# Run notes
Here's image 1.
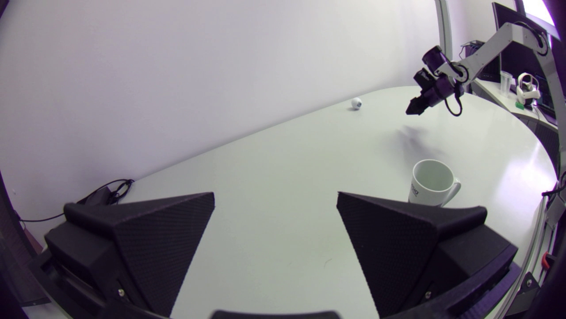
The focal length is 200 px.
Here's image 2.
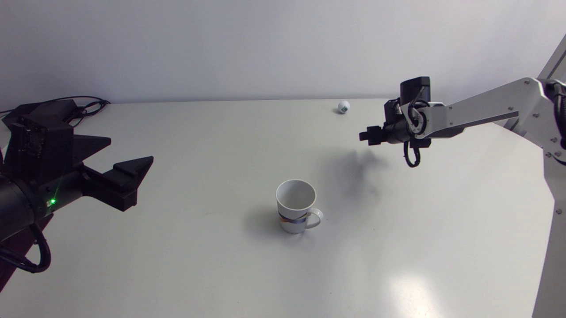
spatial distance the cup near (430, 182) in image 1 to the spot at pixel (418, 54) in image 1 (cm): 101
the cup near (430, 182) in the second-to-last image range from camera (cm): 29
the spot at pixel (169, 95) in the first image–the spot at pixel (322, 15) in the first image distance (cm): 63
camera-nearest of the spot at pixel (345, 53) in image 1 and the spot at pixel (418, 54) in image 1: spot at pixel (345, 53) in image 1
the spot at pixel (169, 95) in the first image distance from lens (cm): 61
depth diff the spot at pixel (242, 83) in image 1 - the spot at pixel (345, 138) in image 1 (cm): 9
